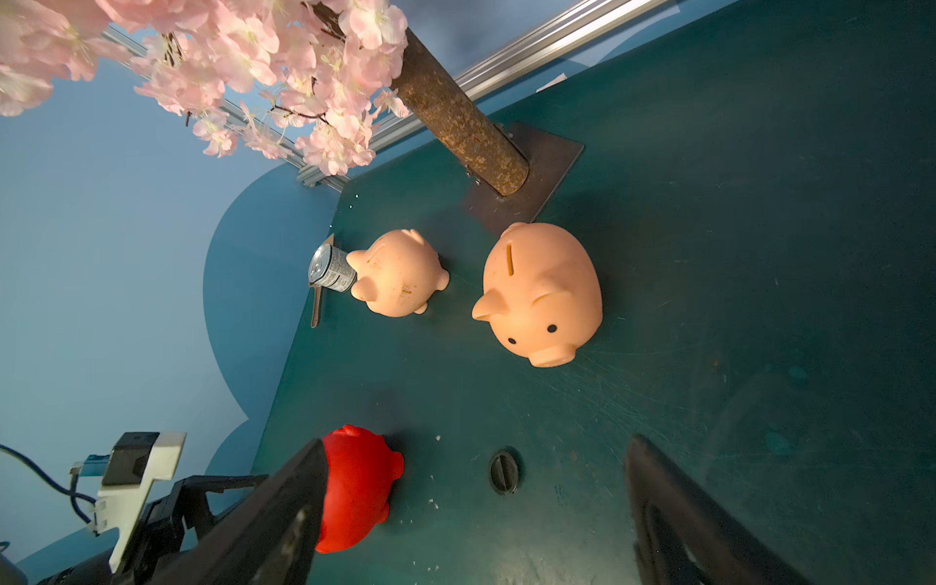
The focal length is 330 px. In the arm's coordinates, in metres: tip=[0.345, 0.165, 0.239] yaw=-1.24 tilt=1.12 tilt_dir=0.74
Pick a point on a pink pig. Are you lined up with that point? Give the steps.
Pink pig: pixel (541, 301)
Spot straight below the gripper: (656, 471)
Gap right in the picture: about -0.031 m
Gap up in the picture: about 0.106 m
Picture right, in the arm's axes = (cos(yaw), sin(yaw)) = (cos(-1.24), sin(-1.24)) = (0.325, -0.946)
Picture up, in the arm's axes = (-sin(yaw), cos(yaw)) = (0.946, 0.325)
Move = gap right * picture right + gap up * picture up = -0.031 * (0.325, -0.946) + 0.106 * (0.946, 0.325) = (0.090, 0.064) m
Target = tip + move = (0.345, 0.165) + (0.090, 0.064) = (0.435, 0.229) m
Distance to move = sqrt(0.090^2 + 0.064^2) = 0.110 m
Lined up (within 0.02 m)? 0.110 >= 0.02, so no
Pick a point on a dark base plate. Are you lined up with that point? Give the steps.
Dark base plate: pixel (551, 153)
Spot straight below the gripper: (656, 471)
Gap right in the picture: about -0.038 m
Gap up in the picture: about 0.338 m
Picture right, in the arm's axes = (cos(yaw), sin(yaw)) = (cos(-1.24), sin(-1.24)) = (0.325, -0.946)
Picture up, in the arm's axes = (-sin(yaw), cos(yaw)) = (0.946, 0.325)
Move = gap right * picture right + gap up * picture up = -0.038 * (0.325, -0.946) + 0.338 * (0.946, 0.325) = (0.307, 0.146) m
Target = tip + move = (0.345, 0.165) + (0.307, 0.146) = (0.652, 0.311) m
Distance to move = sqrt(0.307^2 + 0.146^2) = 0.340 m
Lined up (within 0.02 m)? 0.340 >= 0.02, so no
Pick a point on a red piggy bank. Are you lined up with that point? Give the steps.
Red piggy bank: pixel (365, 468)
Spot straight below the gripper: (656, 471)
Gap right in the picture: about -0.280 m
Gap up in the picture: about 0.001 m
Picture right, in the arm's axes = (cos(yaw), sin(yaw)) = (cos(-1.24), sin(-1.24)) = (0.325, -0.946)
Picture up, in the arm's axes = (-sin(yaw), cos(yaw)) = (0.946, 0.325)
Move = gap right * picture right + gap up * picture up = -0.280 * (0.325, -0.946) + 0.001 * (0.946, 0.325) = (-0.090, 0.265) m
Target = tip + move = (0.345, 0.165) + (-0.090, 0.265) = (0.255, 0.430) m
Distance to move = sqrt((-0.090)^2 + 0.265^2) = 0.280 m
Lined up (within 0.02 m)? 0.280 >= 0.02, so no
